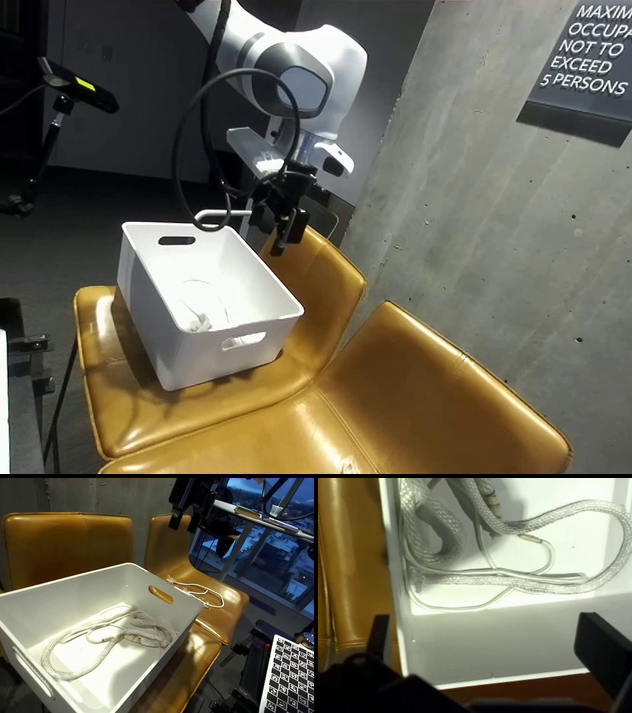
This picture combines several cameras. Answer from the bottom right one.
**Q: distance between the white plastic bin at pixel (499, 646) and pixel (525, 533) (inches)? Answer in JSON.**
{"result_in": 6.3}

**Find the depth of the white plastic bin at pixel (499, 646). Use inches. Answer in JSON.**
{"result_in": 17.4}

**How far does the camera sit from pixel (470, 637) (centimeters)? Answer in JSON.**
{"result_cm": 45.9}

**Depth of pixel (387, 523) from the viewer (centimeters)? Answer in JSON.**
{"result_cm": 29.0}

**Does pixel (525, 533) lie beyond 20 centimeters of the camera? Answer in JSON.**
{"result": true}

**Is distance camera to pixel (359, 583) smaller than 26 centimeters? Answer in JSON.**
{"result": false}

